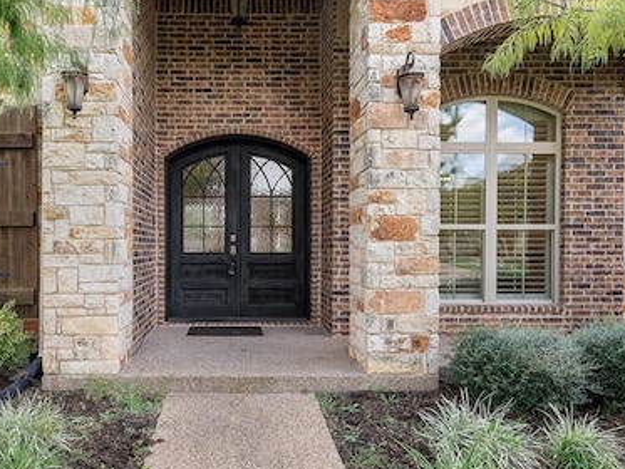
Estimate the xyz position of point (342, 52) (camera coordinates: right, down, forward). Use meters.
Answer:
(0.29, -1.91, 5.76)

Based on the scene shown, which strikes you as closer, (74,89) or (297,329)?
(74,89)

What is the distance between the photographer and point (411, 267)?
4330 mm

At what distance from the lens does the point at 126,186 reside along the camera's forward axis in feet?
14.1

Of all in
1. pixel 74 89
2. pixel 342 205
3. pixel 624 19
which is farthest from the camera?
pixel 342 205

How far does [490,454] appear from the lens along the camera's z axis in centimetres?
292

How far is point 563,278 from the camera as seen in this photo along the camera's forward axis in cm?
663

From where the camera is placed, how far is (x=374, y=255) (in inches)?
169

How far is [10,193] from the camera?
4.90 meters

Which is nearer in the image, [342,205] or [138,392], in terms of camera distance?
[138,392]

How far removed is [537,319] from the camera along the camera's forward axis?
6590mm

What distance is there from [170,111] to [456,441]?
467 cm

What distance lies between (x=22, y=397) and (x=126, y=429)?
103 centimetres

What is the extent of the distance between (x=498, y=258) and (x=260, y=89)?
348 centimetres

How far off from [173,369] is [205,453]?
1175 mm

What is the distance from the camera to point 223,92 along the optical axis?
243 inches

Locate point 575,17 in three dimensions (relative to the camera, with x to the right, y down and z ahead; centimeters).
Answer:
(154, -129, 345)

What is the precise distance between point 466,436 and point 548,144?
4587 mm

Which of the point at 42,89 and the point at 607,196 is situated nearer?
the point at 42,89

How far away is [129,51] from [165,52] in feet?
5.69

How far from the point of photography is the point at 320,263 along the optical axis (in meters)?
6.33

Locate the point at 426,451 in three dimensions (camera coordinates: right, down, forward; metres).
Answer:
(0.68, 1.33, 3.33)

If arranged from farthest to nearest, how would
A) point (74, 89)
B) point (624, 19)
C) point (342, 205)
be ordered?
point (342, 205), point (74, 89), point (624, 19)
